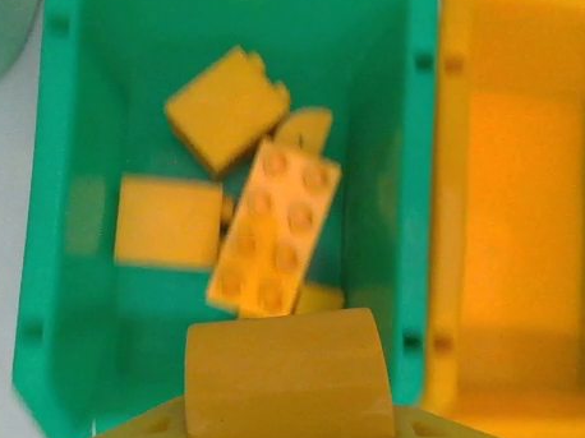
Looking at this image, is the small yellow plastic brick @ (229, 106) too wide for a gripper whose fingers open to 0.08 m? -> nope
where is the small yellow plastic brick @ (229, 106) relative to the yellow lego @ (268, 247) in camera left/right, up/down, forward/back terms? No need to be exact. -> 0.02 m left, then 0.05 m up, then 0.01 m forward
